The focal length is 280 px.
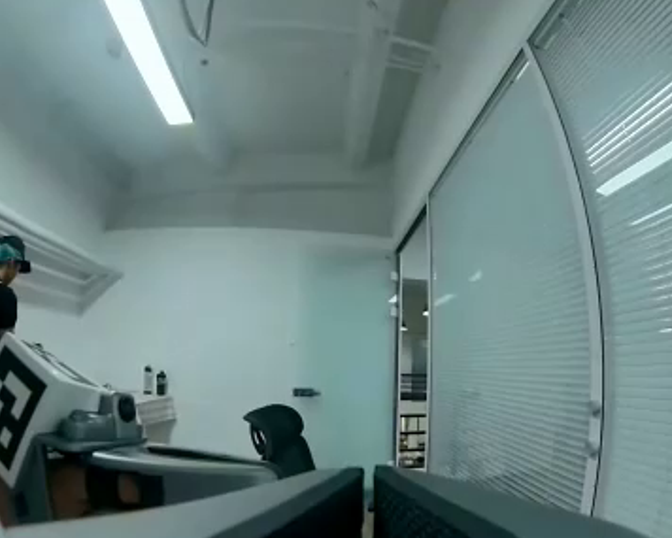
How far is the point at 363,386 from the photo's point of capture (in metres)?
2.269

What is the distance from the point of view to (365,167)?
3.082m

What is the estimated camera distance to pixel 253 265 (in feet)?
8.593

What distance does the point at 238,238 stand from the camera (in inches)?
106.62

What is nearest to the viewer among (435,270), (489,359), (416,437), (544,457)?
(544,457)

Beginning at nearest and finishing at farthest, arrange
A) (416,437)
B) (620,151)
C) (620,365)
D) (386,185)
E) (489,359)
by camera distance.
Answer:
1. (620,365)
2. (620,151)
3. (489,359)
4. (416,437)
5. (386,185)

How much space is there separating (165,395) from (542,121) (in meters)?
3.029

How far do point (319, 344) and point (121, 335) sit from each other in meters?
1.894

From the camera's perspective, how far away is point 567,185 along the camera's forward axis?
0.651 metres

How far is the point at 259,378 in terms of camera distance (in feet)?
7.474

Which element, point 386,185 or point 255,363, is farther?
point 386,185

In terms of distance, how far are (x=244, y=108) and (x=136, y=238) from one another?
161.3cm

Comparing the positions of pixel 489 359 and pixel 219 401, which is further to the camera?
pixel 219 401

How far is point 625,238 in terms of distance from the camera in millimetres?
448

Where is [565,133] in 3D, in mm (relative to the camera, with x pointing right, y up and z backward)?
(634, 430, -658)

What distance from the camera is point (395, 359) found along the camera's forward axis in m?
2.354

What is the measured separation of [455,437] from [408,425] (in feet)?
4.284

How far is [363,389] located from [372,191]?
6.448 feet

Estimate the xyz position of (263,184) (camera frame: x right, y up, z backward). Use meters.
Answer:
(-0.741, 0.872, -2.952)

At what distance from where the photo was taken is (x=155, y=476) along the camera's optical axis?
112mm

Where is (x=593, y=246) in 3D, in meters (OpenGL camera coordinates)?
(0.615, 0.086, -0.539)

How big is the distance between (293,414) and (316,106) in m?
2.599

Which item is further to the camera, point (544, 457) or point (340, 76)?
point (340, 76)
